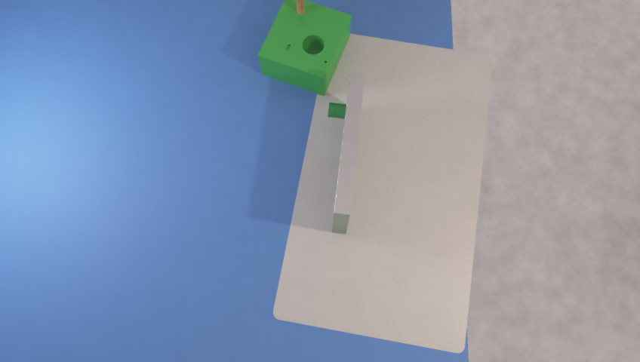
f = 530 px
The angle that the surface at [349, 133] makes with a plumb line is 90°.
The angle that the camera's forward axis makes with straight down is 17°.
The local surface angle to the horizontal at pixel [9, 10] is 0°.
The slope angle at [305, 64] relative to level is 0°.
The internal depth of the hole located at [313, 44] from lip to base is 2.6 centimetres.
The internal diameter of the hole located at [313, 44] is 3.5 centimetres.
